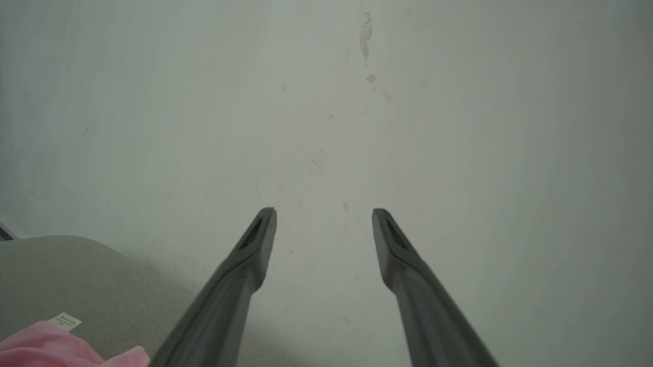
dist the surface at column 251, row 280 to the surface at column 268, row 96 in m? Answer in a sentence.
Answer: The surface at column 251, row 280 and the surface at column 268, row 96 sit about 0.508 meters from each other.
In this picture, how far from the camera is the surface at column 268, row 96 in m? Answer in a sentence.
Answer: The picture puts the surface at column 268, row 96 at a depth of 0.534 meters.
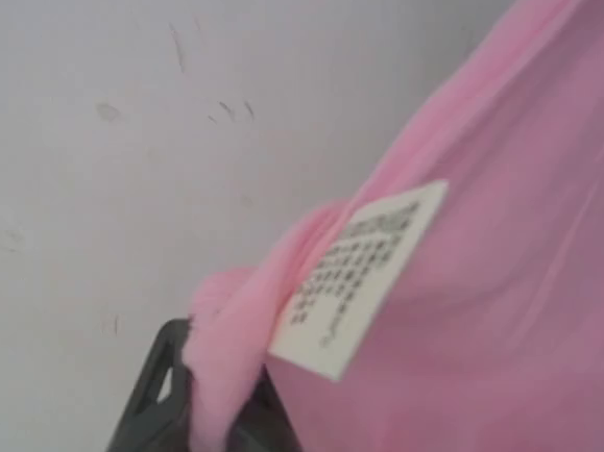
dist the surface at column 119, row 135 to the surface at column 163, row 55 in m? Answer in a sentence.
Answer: The surface at column 119, row 135 and the surface at column 163, row 55 sit about 0.055 meters from each other.
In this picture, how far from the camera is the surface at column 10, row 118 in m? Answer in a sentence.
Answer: The picture puts the surface at column 10, row 118 at a depth of 0.262 meters.
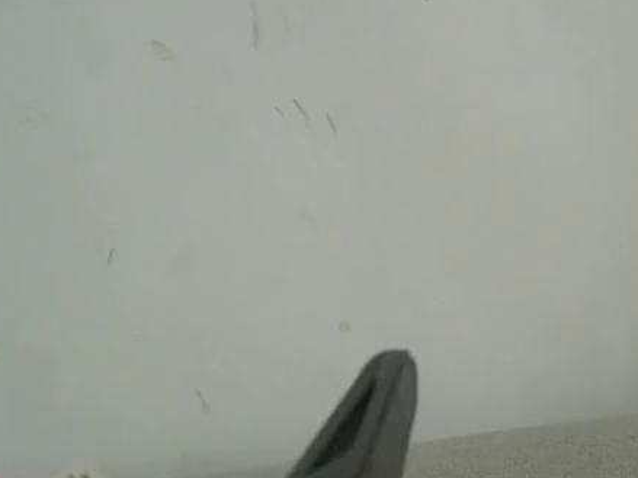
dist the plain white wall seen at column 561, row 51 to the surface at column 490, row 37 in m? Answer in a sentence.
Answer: The plain white wall seen at column 561, row 51 and the surface at column 490, row 37 sit about 0.049 meters from each other.
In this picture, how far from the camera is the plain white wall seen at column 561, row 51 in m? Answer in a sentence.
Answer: The picture puts the plain white wall seen at column 561, row 51 at a depth of 0.474 meters.
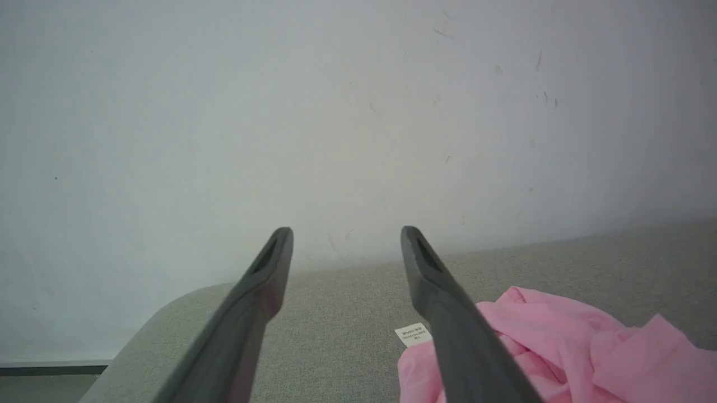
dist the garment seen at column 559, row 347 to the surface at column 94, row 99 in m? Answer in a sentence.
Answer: The garment seen at column 559, row 347 and the surface at column 94, row 99 sit about 0.702 meters from each other.
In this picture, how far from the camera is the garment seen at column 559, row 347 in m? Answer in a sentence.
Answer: The picture puts the garment seen at column 559, row 347 at a depth of 0.191 meters.
